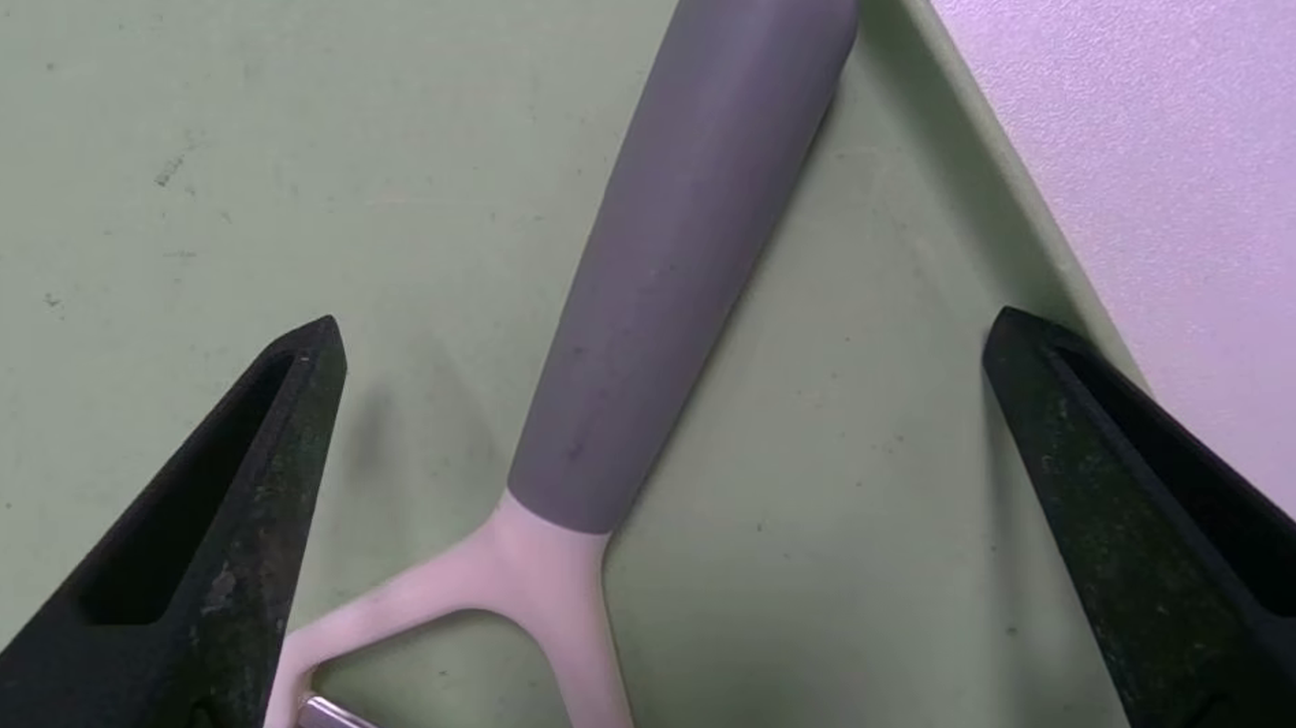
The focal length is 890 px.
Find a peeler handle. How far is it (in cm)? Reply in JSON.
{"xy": [764, 19], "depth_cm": 11.0}
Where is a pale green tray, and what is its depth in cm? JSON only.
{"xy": [175, 74], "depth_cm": 15.8}
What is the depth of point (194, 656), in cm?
7.4
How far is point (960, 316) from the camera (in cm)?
13.5
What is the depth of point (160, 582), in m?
0.083
